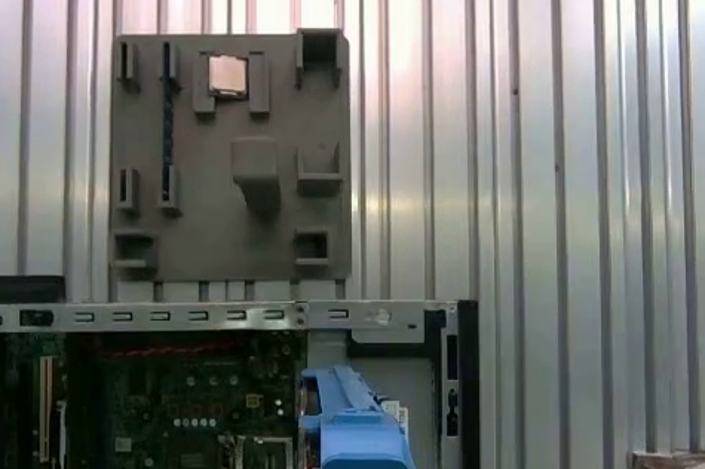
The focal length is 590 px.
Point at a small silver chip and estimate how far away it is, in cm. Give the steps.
Location: (229, 70)
Edge pixels: (228, 55), (228, 97)
Size in the image = 97 − 55 = 42 px
Actual size ≈ 3.6 cm
Depth = focal length × actual size / size in the image = 590 × 3.6 / 42 = 50.6 cm
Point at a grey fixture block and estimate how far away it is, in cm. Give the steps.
Location: (232, 122)
Edge pixels: (229, 35), (231, 277)
Size in the image = √((231 − 229)² + (277 − 35)²) = 242 px
Actual size ≈ 21.4 cm
Depth = focal length × actual size / size in the image = 590 × 21.4 / 242 = 52.2 cm
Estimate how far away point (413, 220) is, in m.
0.527
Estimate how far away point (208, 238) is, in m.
0.511
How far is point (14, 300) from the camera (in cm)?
35.5
